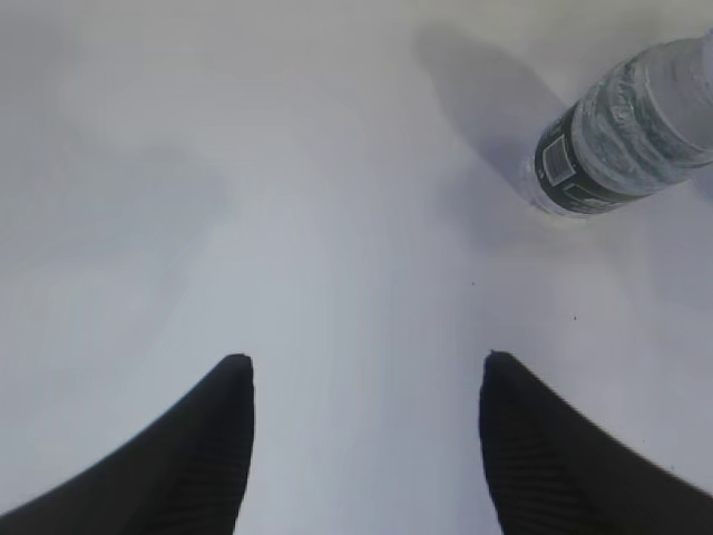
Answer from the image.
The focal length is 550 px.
the spot at pixel (74, 125) camera distance: 339 millimetres
lens-to-spot at pixel (42, 352) distance: 324 millimetres
direct distance the spot at pixel (311, 411)–the spot at pixel (42, 352): 161 millimetres
the spot at pixel (244, 327) ↔ the spot at pixel (74, 125) distance: 163 millimetres
the spot at pixel (244, 327) depth (from camera): 328 millimetres
